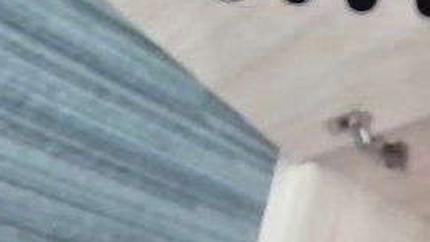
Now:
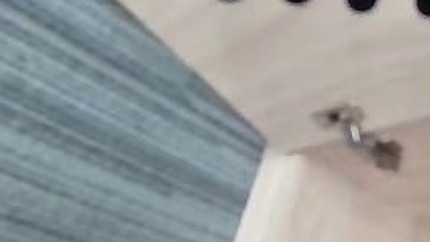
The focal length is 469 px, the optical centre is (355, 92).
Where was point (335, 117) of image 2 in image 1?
[345, 123]
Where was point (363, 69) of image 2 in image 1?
[373, 76]
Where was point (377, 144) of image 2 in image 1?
[386, 145]
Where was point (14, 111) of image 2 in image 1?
[49, 137]
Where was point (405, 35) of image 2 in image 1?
[411, 42]
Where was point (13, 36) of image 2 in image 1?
[43, 68]
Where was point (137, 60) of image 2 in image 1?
[156, 83]
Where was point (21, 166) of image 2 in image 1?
[59, 188]
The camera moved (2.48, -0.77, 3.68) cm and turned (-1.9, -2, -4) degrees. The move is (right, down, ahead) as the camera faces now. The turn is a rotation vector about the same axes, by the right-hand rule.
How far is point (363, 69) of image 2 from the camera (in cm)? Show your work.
Match in image 1: (373, 76)
Lens distortion: small
With the camera's turn undone = (373, 76) rotated by (1.9, 2, 4) degrees = (391, 62)
Disparity in x = 391 − 363 = 28 px
Pixels from centre = 391 − 355 = 36 px
Depth = (focal length × move right − pixels from centre × move ahead) / disparity = (469 × 2.48 − 36 × 3.68) / 28 = (1163.12 − 132.48) / 28 = 1030.64 / 28 = 36.8 cm
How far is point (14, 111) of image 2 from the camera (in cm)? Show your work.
Match in image 1: (49, 137)
Lens distortion: small
With the camera's turn undone = (49, 137) rotated by (1.9, 2, 4) degrees = (71, 100)
Disparity in x = 71 − 14 = 57 px
Pixels from centre = 71 − 355 = -284 px
Depth = (focal length × move right − pixels from centre × move ahead) / disparity = (469 × 2.48 − (-284) × 3.68) / 57 = (1163.12 − (-1045.12)) / 57 = 2208.24 / 57 = 38.7 cm
